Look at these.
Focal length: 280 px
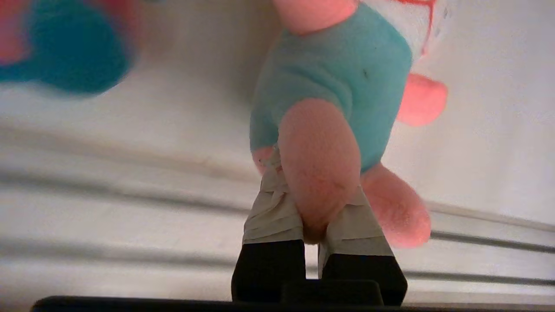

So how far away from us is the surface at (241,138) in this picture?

21.8 cm

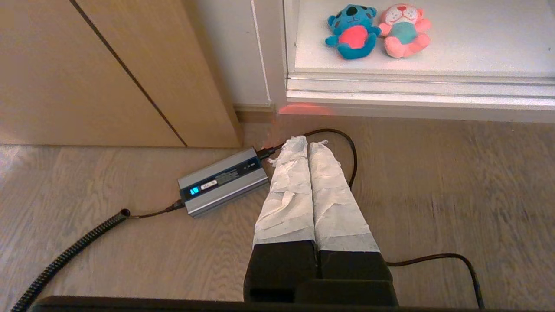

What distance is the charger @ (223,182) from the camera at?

74.9 cm

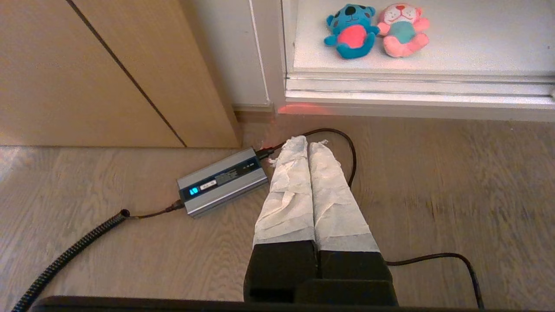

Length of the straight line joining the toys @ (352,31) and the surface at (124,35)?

59.5 cm

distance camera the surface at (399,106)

81.5 cm

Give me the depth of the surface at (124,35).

45.5 cm

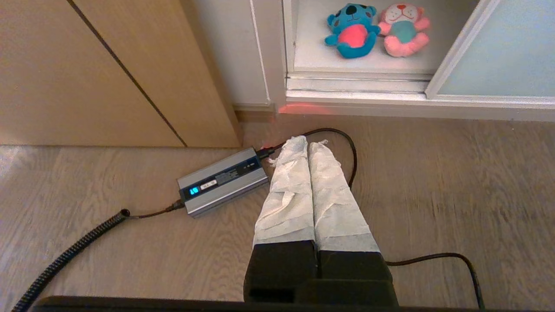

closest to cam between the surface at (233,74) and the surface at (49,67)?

the surface at (49,67)

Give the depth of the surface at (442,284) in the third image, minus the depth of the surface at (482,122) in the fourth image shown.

-16.8 cm

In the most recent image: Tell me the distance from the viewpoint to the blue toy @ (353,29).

79.3 cm

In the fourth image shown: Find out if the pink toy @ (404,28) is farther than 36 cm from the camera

yes

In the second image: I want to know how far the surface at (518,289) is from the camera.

63.9 cm

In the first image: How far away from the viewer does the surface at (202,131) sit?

20.8 cm

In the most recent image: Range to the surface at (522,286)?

64.0 cm

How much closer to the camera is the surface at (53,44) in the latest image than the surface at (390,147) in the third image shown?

33.4 cm

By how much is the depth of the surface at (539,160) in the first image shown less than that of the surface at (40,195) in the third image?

50.2 cm

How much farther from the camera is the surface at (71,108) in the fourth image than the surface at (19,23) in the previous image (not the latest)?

21.7 cm

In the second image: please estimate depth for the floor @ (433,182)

75.9 cm

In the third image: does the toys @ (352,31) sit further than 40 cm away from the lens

yes

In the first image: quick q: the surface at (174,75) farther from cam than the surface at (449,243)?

no

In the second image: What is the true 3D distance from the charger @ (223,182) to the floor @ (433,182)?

56.7 cm

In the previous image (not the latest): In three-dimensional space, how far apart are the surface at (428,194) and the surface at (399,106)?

26.1 cm

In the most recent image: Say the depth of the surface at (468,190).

74.2 cm

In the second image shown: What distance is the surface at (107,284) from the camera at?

72.0 cm

